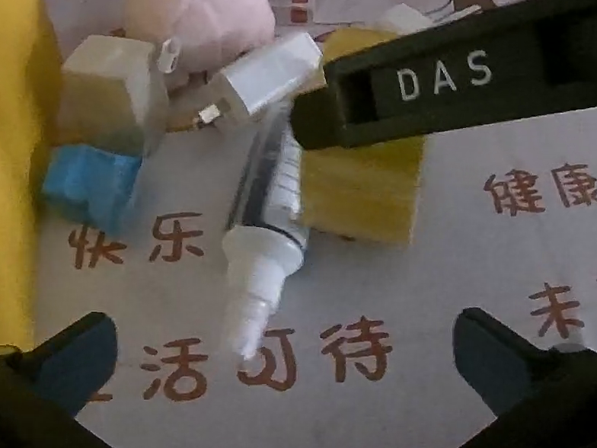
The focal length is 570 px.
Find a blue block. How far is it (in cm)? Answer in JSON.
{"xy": [92, 179], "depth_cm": 24.7}
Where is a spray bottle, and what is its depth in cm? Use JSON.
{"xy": [267, 218], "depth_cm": 21.6}
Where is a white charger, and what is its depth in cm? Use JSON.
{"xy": [263, 74], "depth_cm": 25.5}
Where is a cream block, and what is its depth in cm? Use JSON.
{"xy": [110, 88], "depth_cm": 24.8}
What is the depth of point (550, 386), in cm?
8.0
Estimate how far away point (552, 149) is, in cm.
27.8
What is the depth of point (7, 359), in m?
0.093
